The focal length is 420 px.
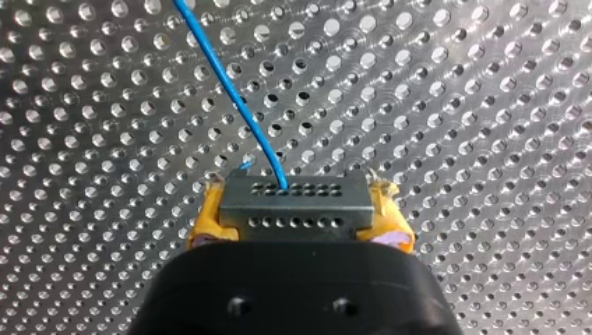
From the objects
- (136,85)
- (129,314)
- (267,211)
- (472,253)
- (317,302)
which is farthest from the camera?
(129,314)

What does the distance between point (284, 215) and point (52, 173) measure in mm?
250

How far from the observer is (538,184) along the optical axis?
27.8cm

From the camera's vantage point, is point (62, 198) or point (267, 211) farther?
point (62, 198)

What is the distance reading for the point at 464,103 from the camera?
10.00 inches

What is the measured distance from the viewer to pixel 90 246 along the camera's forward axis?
334mm

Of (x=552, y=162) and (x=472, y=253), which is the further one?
(x=472, y=253)

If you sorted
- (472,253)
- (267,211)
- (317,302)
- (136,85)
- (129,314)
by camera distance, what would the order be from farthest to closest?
(129,314)
(472,253)
(136,85)
(267,211)
(317,302)

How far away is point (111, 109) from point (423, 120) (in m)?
0.20

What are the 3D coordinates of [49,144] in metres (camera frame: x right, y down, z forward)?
(-0.171, -0.020, 0.292)

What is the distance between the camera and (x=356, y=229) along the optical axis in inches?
4.77

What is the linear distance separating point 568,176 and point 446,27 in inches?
5.18

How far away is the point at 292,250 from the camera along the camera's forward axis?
85 millimetres

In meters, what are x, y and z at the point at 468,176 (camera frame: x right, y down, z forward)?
(0.115, 0.002, 0.278)

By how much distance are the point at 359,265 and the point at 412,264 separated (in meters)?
0.01

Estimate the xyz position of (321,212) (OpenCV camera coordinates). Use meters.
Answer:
(0.008, 0.011, 0.118)

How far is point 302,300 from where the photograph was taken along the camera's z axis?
0.07 meters

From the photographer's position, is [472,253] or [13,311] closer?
[472,253]

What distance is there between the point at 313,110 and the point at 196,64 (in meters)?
0.08

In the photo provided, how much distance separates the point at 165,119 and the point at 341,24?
0.420 feet

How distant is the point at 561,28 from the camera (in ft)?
0.75

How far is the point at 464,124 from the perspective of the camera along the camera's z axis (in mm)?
260

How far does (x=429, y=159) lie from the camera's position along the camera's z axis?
27.4cm
